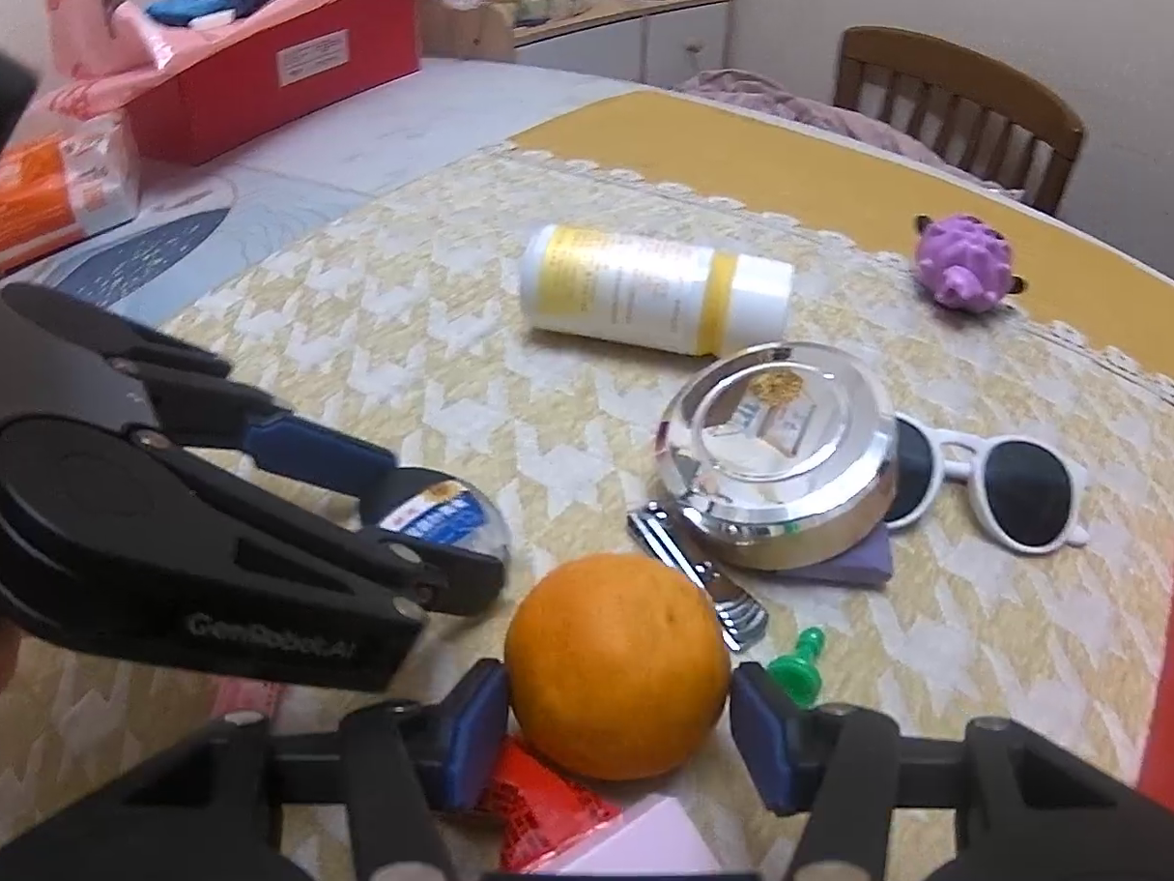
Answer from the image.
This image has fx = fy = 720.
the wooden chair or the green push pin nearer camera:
The green push pin.
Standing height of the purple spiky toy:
4.4 cm.
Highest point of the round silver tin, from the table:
4.6 cm.
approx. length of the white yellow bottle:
10.5 cm.
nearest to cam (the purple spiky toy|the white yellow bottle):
The white yellow bottle.
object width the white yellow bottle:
4.2 cm.
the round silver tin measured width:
7.2 cm.
